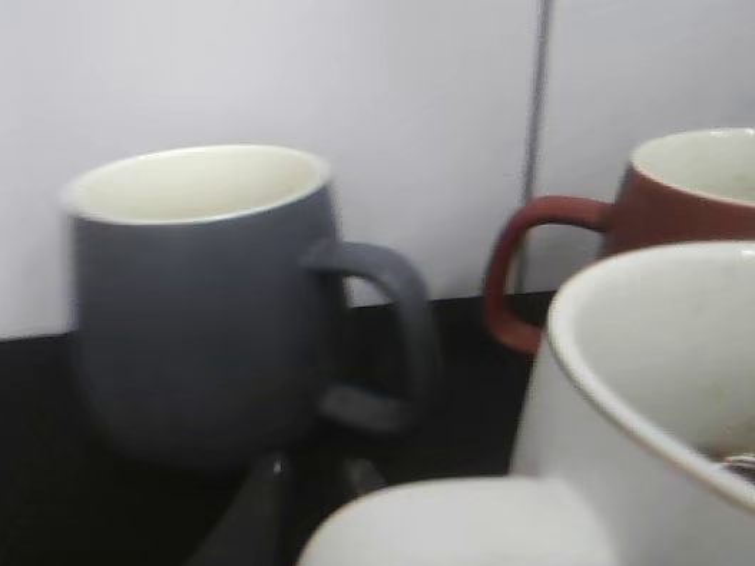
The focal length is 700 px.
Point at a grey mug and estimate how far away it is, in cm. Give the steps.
Position in the image: (212, 264)
Opposite edges: (77, 332), (410, 265)
Span in the image = √((410 − 77)² + (332 − 265)²) = 340 px
Actual span ≈ 9.6 cm
Distance from the camera = focal length × actual span ÷ span in the image = 700 × 9.6 ÷ 340 = 19.8 cm
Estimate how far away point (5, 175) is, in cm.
27.2
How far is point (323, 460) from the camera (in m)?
0.209
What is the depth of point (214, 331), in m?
0.186
